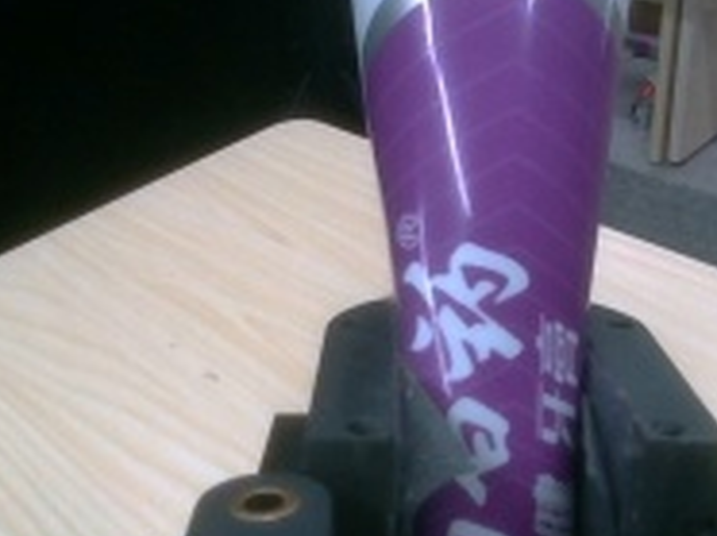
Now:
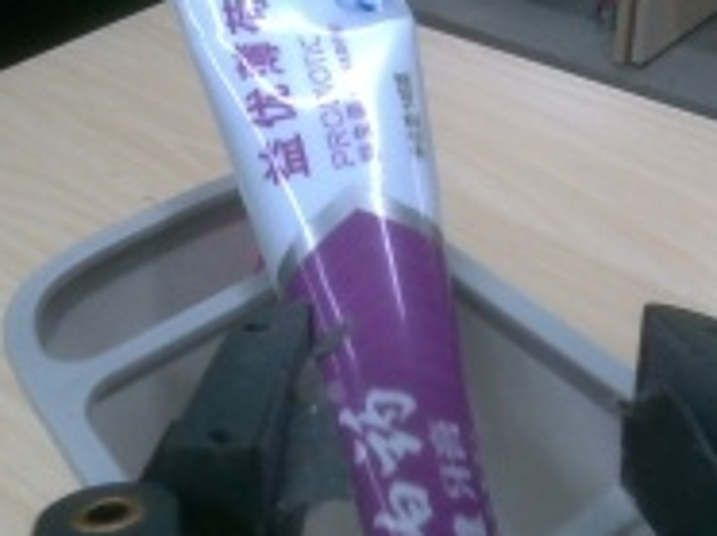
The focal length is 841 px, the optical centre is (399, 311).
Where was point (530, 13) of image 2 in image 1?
hidden
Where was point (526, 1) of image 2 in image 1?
hidden
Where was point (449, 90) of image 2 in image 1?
hidden
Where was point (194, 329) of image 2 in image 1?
out of view
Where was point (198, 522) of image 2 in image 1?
on the gripper
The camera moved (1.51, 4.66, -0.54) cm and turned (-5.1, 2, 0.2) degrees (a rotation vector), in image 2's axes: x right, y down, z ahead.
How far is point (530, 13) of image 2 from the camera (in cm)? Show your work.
In image 1: hidden, so can't triangulate
Depth by eye: about 193.0 cm
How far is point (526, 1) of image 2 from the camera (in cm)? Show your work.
In image 1: hidden, so can't triangulate
Depth by eye: about 197.5 cm
